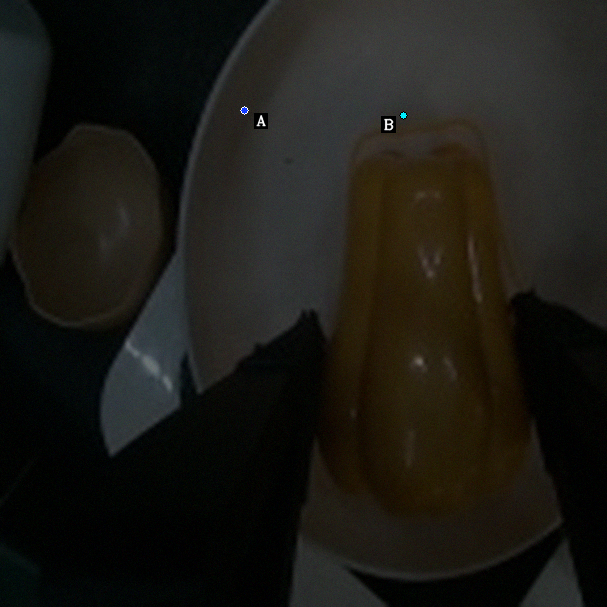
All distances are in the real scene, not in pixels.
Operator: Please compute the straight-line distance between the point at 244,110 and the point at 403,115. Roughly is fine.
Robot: About 4 cm.
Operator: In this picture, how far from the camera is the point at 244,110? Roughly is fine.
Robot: Its depth is about 16 cm.
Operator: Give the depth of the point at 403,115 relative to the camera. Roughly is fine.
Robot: 17 cm from the camera.
